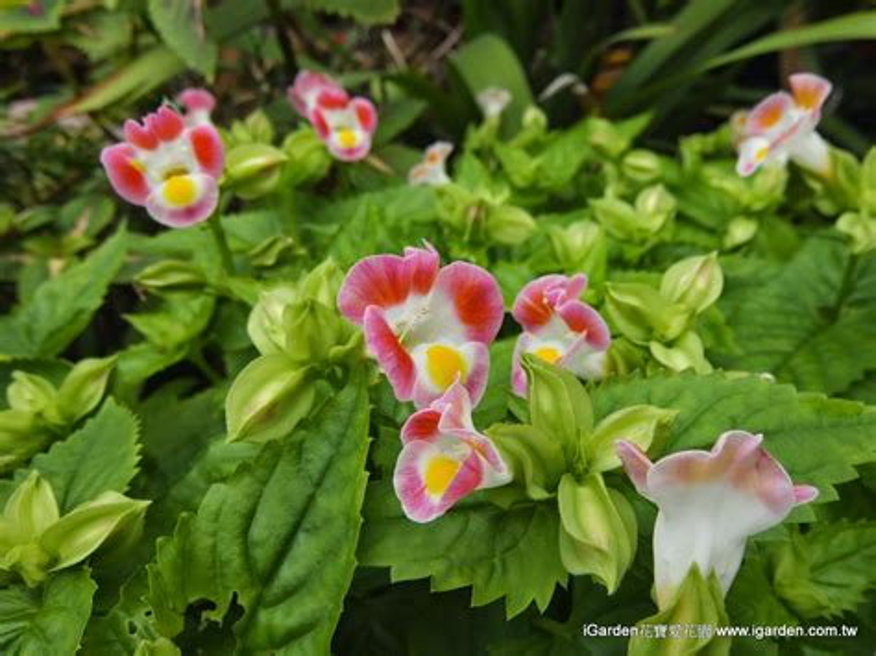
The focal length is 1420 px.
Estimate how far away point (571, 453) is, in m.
0.20
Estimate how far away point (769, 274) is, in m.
0.29
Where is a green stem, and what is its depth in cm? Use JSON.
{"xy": [222, 244], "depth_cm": 27.5}
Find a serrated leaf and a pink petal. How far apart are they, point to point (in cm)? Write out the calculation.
Serrated leaf: pixel (468, 549), depth ≈ 20.1 cm
Pink petal: pixel (387, 281), depth ≈ 20.1 cm
Offset in the image plane ≈ 4.0 cm
Depth offset = 20.1 - 20.1 = 0.0 cm
Total distance = √(offset in the image plane² + depth offset²) = √(4.0² + 0.0²) = 4.0 cm
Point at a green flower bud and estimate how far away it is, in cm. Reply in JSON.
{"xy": [596, 529], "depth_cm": 19.1}
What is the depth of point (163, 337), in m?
0.28
